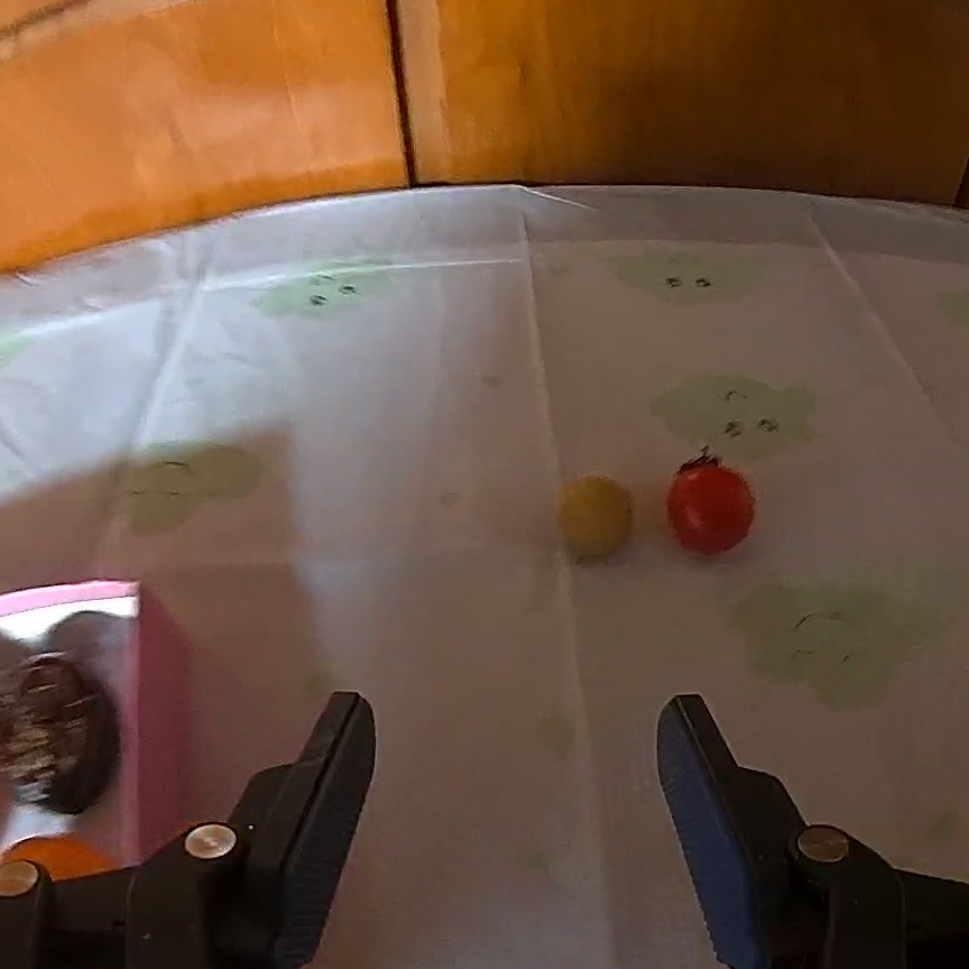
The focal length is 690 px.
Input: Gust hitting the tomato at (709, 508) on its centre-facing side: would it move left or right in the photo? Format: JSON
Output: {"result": "right"}
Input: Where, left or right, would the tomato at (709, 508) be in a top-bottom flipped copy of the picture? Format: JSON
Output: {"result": "right"}
